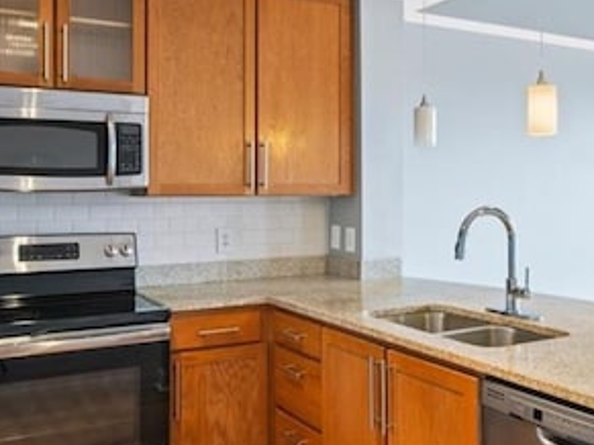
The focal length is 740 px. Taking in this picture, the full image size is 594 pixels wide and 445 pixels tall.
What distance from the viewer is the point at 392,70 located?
3.78 metres

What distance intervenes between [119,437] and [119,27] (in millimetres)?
1699

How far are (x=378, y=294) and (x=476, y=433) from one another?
118 cm

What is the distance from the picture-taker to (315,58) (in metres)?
3.63

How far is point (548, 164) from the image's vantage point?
15.4 ft

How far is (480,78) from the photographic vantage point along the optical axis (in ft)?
14.4

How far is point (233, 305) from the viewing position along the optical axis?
3177mm

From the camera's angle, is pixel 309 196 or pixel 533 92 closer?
pixel 533 92

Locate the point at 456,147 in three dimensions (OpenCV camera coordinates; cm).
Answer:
(95, -45, 431)

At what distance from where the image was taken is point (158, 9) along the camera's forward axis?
10.7 ft

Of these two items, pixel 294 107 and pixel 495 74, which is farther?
pixel 495 74

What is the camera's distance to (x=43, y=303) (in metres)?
3.14

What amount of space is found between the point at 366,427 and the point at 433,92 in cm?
228

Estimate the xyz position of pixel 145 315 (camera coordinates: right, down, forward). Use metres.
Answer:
(-0.58, 0.36, 2.92)

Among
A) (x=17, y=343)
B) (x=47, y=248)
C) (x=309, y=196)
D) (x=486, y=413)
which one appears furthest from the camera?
(x=309, y=196)

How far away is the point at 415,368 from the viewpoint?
2295mm

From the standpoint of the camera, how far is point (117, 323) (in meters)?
2.86

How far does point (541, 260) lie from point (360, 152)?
5.54 feet

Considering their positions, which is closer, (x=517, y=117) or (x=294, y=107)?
(x=294, y=107)

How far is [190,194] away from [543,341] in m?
1.77

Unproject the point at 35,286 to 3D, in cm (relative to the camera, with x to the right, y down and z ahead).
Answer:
(-110, 27, 324)

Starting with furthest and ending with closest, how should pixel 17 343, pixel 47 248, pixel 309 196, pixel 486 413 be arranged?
1. pixel 309 196
2. pixel 47 248
3. pixel 17 343
4. pixel 486 413

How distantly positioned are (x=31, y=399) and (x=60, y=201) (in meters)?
0.98
